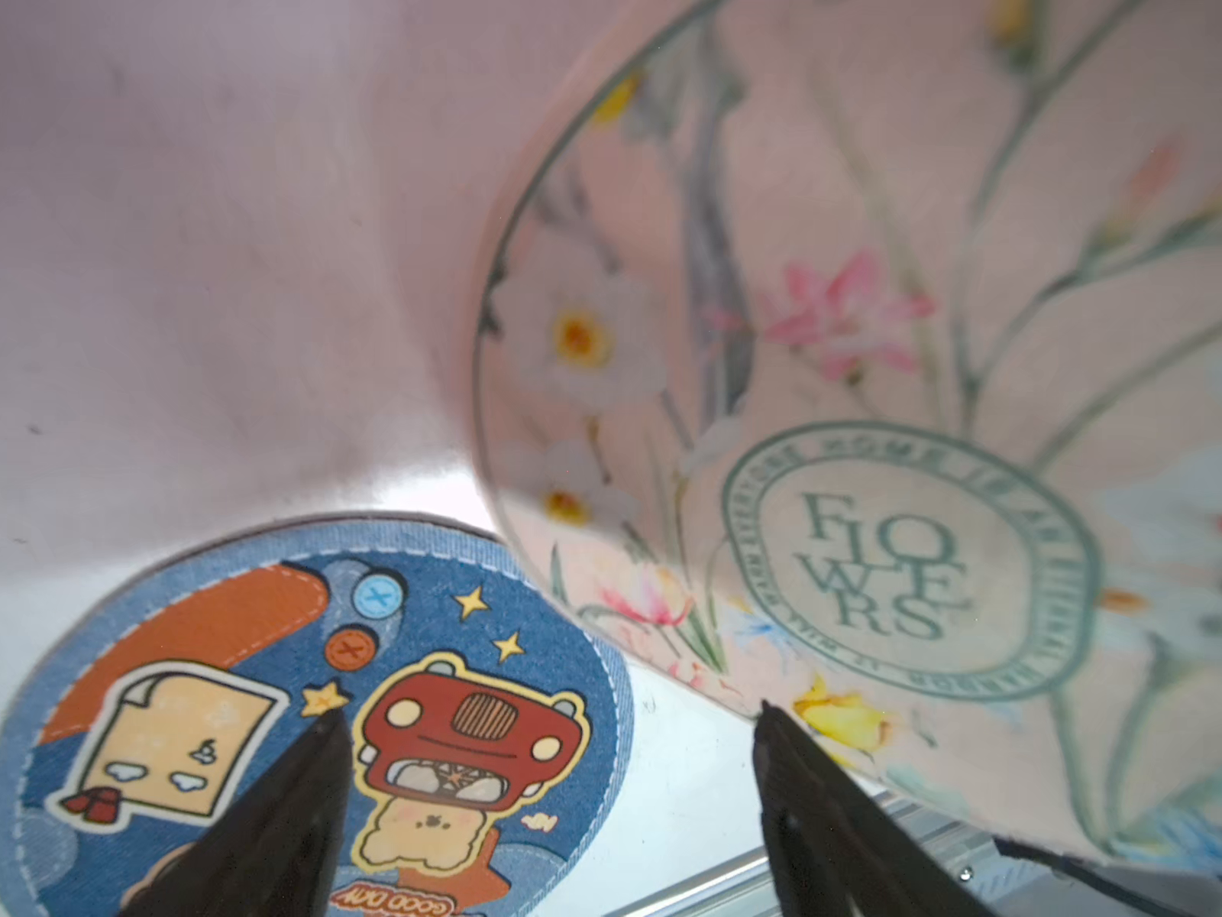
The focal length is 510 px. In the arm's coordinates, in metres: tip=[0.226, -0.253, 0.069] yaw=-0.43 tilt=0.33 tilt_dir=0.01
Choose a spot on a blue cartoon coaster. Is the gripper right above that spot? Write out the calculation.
Blue cartoon coaster: at (389, 619)
Spot straight below the gripper: (485, 576)
Error right in the picture ~ -0.027 m
Error up in the picture ~ -0.008 m
Picture right, in the arm's axes = (cos(yaw), sin(yaw)) = (cos(-0.43), sin(-0.43)) = (0.909, -0.417)
Picture up, in the arm's axes = (-sin(yaw), cos(yaw)) = (0.417, 0.909)
Move = error right * picture right + error up * picture up = -0.027 * (0.909, -0.417) + (-0.008) * (0.417, 0.909) = (-0.028, 0.004) m
New position = tip + move = (0.226, -0.253) + (-0.028, 0.004) = (0.198, -0.249) m
Length of the move = sqrt((-0.028)**2 + 0.004**2) = 0.028 m
Lined up (within 0.02 m)? 0.028 >= 0.02, so no
